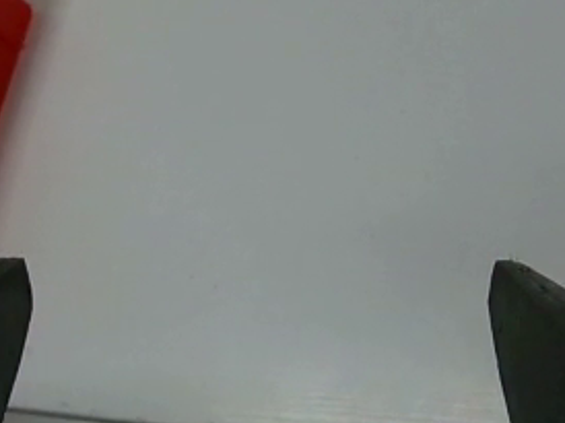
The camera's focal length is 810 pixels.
**Question:** What depth does the camera see the spot at column 258, row 217 at?
Options: 42.2 cm | 60.1 cm | 85.7 cm | 122.1 cm
**Answer:** 60.1 cm

**Question:** What's the z-distance of the spot at column 15, row 294 from the camera?
Options: 23.1 cm | 14.5 cm
**Answer:** 14.5 cm

**Question:** How much distance separates the camera from the spot at column 231, row 205?
Options: 120.7 cm | 61.9 cm
**Answer:** 61.9 cm

**Question:** What distance separates the spot at column 231, row 205 from the spot at column 180, row 106?
Options: 6.5 cm | 22.3 cm | 12.0 cm | 3.5 cm
**Answer:** 12.0 cm

**Question:** Please compare the spot at column 240, row 337 and the spot at column 180, row 106 and say which is nearer to the camera.
Options: the spot at column 180, row 106 | the spot at column 240, row 337
**Answer:** the spot at column 240, row 337

